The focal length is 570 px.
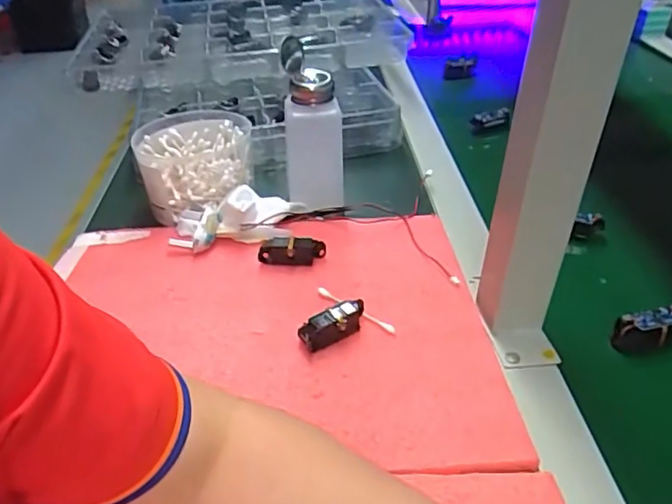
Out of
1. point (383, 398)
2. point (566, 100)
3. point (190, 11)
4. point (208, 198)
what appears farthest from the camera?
point (190, 11)

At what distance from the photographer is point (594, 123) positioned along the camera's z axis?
1.106 ft

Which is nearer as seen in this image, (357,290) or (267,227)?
(357,290)

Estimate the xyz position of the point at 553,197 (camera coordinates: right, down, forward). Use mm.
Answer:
(139, -35, 378)

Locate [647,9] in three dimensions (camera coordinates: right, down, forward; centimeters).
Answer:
(47.6, -37.2, 91.8)

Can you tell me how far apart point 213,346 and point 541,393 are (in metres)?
0.23

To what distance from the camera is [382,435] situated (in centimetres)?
35.3

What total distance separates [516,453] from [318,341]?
0.14 meters

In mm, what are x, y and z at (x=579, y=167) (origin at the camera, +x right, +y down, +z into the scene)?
(146, -51, 356)

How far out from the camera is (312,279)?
0.47 metres

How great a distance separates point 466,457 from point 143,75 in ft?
2.00

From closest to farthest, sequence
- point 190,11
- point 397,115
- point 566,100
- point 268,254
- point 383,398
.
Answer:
point 566,100, point 383,398, point 268,254, point 397,115, point 190,11

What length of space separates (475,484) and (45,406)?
9.28 inches

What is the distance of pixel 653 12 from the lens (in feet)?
3.04

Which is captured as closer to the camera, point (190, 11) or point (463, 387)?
point (463, 387)

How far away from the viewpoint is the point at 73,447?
224 millimetres

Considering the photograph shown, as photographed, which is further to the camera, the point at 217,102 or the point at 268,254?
the point at 217,102

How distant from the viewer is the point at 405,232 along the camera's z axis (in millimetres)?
523

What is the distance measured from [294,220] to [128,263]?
155mm

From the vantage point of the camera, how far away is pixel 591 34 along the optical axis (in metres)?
0.31

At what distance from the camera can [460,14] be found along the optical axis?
3.120 feet

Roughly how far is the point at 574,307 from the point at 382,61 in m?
0.38

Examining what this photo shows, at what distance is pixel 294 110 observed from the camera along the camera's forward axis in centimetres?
51.1
